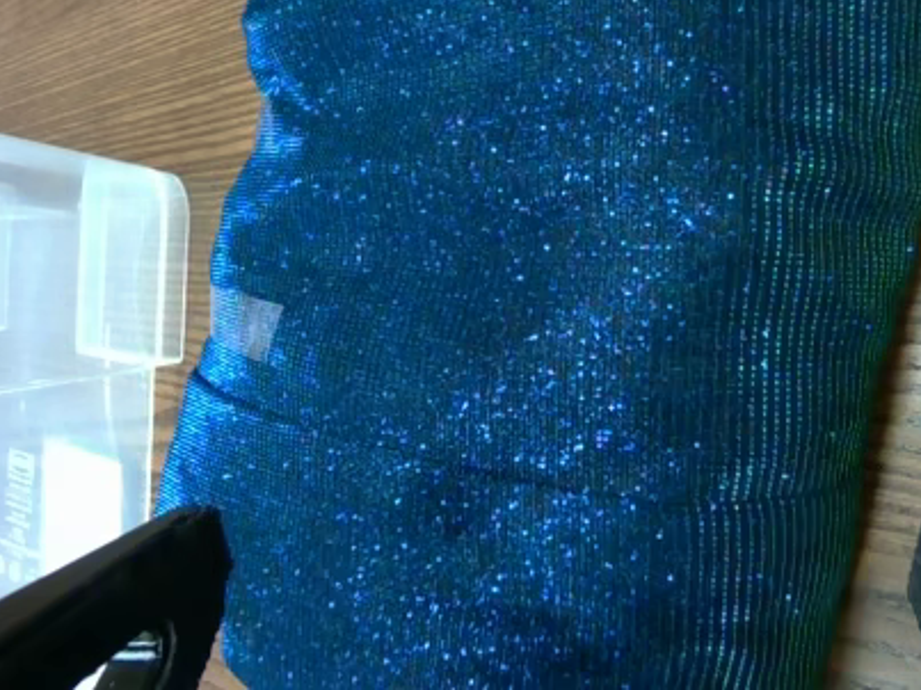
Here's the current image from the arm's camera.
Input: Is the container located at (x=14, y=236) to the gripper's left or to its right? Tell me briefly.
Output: Should be left.
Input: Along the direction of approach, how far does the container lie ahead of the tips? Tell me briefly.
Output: It's 0.267 metres.
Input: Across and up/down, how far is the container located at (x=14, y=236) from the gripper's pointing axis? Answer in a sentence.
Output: It's 0.278 metres to the left and 0.063 metres down in the gripper's frame.
